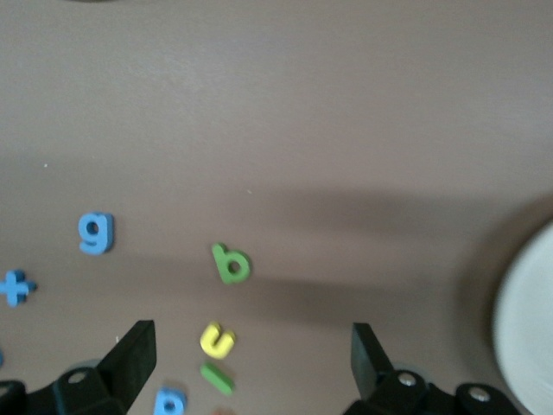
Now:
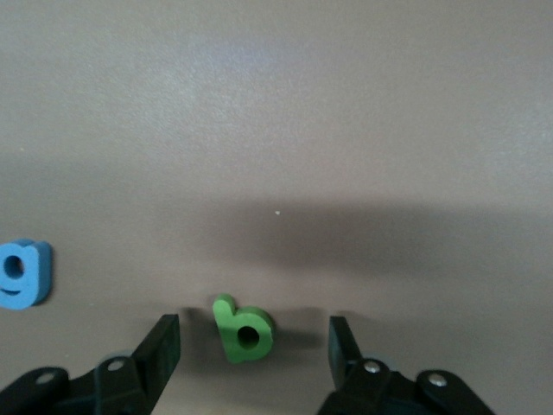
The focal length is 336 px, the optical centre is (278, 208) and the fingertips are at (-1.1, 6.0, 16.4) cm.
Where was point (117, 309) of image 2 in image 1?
[154, 253]
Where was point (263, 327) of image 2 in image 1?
[243, 261]
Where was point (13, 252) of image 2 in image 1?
[91, 220]
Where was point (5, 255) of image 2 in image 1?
[87, 221]
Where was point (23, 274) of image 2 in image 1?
[98, 233]
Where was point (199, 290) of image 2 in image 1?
[203, 240]
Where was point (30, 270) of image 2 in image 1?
[102, 230]
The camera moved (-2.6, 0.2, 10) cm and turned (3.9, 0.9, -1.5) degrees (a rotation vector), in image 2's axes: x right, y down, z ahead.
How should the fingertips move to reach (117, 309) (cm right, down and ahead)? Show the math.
Match in image 1: (154, 253)
Lens distortion: small
Corrected for the turn = (154, 253) rotated by (-3.9, -0.9, 1.5) degrees = (145, 273)
Shift in y = 273 - 309 = -36 px
Pixels from centre = 273 - 208 = 65 px
Depth = (focal length · move down - pixels from centre · move ahead) / shift = (336 · 0.2 - 65 · 10) / (-36) = (67.2 - 650) / (-36) = -582.8 / (-36) = 16.2 cm
Right of the camera = (x - centre x) · depth / focal length = (117 - 278) · 16.2 / 336 = -7.8 cm
Down from the camera = (y - centre y) · depth / focal length = (309 - 208) · 16.2 / 336 = 4.9 cm
Offset = (right, down, depth) - fingertips = (-7.8, 4.9, 16.2) - (-1.1, 6.0, 16.4) = (-6.7, -1.1, -0.2) cm
Between the fingers? no
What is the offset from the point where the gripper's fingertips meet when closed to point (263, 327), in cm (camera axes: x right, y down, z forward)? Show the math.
Match in image 1: (243, 261)
Lens distortion: small
Corrected for the turn = (243, 261) rotated by (-3.9, -0.9, 1.5) degrees = (235, 284)
Shift in y = 284 - 327 = -43 px
Pixels from centre = 284 - 208 = 76 px
Depth = (focal length · move down - pixels from centre · move ahead) / shift = (336 · 0.2 - 76 · 10) / (-43) = (67.2 - 760) / (-43) = -692.8 / (-43) = 16.1 cm
Right of the camera = (x - centre x) · depth / focal length = (263 - 278) · 16.1 / 336 = -0.7 cm
Down from the camera = (y - centre y) · depth / focal length = (327 - 208) · 16.1 / 336 = 5.7 cm
Offset = (right, down, depth) - fingertips = (-0.7, 5.7, 16.1) - (-1.1, 6.0, 16.4) = (0.4, -0.3, -0.3) cm
Between the fingers? yes
